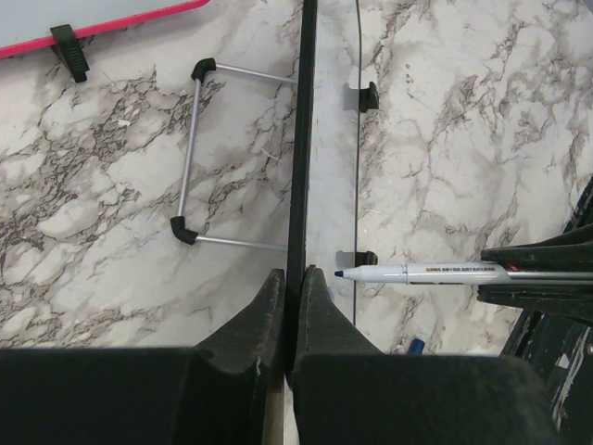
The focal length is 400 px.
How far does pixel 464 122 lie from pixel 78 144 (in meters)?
0.386

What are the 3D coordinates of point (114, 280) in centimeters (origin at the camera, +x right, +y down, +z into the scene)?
(-13.0, 4.2, 29.3)

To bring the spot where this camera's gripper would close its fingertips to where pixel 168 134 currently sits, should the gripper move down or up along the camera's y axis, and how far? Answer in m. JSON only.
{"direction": "up", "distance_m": 0.091}

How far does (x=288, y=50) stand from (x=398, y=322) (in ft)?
0.908

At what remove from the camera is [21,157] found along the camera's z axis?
0.952ft

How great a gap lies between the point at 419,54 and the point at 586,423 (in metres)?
0.444

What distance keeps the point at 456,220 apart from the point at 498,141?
12.7 cm

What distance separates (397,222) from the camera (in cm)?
38.8

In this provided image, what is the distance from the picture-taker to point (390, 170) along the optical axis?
39.8cm

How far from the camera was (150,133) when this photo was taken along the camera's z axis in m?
0.324

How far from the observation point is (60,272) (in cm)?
28.3

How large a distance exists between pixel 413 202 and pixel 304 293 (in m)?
0.311

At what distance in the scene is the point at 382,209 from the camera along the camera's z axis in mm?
384

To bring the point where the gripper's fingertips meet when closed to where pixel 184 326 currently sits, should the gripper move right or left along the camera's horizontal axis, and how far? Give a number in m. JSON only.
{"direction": "left", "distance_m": 0.083}

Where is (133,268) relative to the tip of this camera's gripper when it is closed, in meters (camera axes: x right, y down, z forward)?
(-0.119, 0.013, 0.150)

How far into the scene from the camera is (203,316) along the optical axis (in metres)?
0.308

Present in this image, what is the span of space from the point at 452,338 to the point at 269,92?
292mm

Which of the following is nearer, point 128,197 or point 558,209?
point 128,197

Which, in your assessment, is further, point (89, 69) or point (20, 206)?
point (89, 69)

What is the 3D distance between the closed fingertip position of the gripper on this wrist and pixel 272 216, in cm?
19.8

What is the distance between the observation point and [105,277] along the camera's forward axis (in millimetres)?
291

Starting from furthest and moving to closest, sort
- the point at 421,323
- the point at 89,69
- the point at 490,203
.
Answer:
the point at 490,203
the point at 421,323
the point at 89,69

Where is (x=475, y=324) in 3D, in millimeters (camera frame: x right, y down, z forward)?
(182, 102, 394)

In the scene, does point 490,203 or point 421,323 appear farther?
point 490,203

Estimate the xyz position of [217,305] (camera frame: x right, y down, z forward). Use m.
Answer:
(-0.061, 0.064, 0.313)

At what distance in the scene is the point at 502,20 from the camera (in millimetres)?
512

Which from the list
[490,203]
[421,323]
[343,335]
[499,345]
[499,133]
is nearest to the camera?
[343,335]
